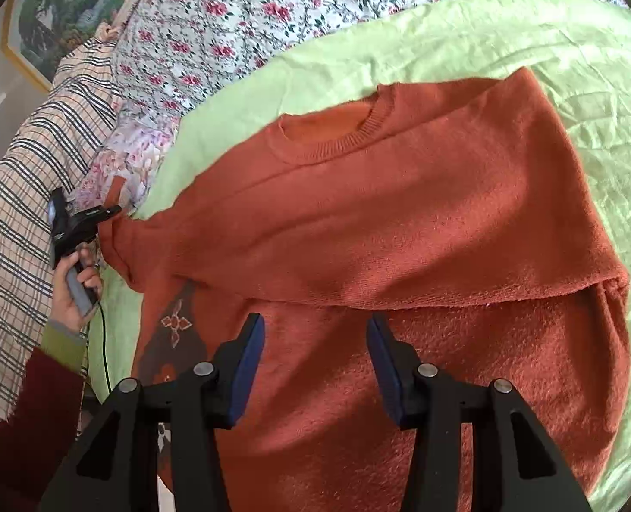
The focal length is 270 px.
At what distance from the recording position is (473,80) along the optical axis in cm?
18.2

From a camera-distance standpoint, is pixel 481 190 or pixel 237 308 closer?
pixel 481 190

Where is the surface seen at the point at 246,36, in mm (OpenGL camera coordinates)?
(-130, 414, -362)

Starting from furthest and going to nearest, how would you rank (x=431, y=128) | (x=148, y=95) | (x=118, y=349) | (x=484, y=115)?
1. (x=148, y=95)
2. (x=118, y=349)
3. (x=431, y=128)
4. (x=484, y=115)

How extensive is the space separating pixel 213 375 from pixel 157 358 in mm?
241

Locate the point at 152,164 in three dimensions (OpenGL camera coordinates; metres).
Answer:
(-0.417, 0.236, -0.563)

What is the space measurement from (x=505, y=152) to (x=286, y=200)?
0.19 metres

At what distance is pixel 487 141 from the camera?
0.15 meters

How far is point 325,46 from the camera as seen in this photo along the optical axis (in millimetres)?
333

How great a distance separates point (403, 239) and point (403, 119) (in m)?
0.14

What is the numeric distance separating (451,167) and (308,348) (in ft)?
0.53

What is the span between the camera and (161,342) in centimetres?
25.6

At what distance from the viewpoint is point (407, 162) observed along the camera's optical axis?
19.5 centimetres

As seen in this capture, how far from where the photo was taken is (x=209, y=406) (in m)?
0.07

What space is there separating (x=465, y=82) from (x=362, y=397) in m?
0.28

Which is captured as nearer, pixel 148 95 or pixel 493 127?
pixel 493 127

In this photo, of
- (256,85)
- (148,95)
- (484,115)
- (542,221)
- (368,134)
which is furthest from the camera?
(148,95)

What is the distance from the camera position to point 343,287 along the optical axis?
6.63 inches

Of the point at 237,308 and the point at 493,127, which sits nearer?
the point at 493,127

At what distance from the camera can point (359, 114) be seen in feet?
0.86

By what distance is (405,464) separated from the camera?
0.10m

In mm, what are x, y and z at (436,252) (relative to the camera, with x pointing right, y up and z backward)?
(68, 2, -140)

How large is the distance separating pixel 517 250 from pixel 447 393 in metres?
0.09
